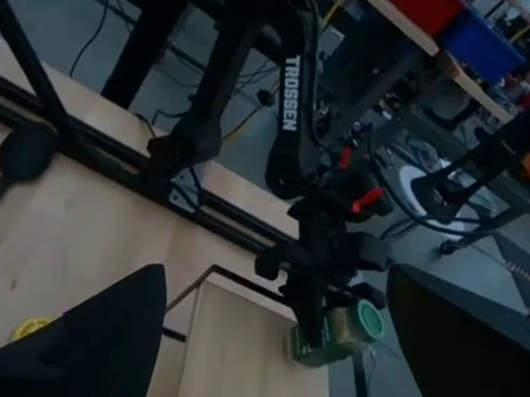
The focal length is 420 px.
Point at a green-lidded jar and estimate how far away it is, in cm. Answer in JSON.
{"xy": [354, 324], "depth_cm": 43.5}
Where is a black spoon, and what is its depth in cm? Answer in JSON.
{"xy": [26, 149], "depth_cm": 61.2}
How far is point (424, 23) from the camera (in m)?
2.238
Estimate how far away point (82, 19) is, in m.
2.303
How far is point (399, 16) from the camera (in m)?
2.174
